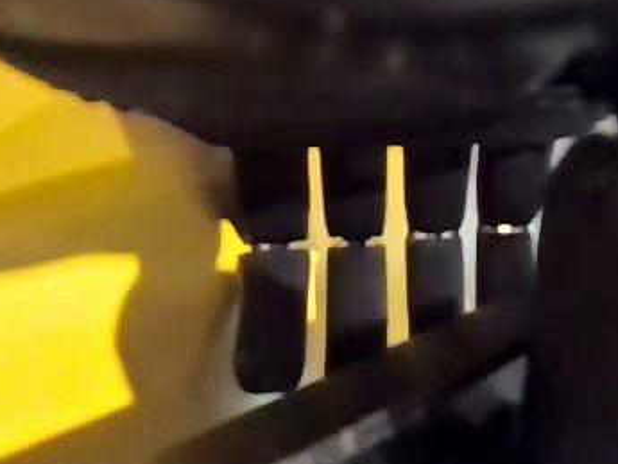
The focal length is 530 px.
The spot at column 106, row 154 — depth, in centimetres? 11.3cm, roughly.
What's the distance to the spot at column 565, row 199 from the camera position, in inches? Around 2.2in.
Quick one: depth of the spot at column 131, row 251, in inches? Maybe 4.5in.
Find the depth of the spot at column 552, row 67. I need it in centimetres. Its depth is about 5.4cm.
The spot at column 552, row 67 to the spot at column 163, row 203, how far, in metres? roughly 0.088m
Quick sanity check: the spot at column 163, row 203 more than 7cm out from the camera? Yes.
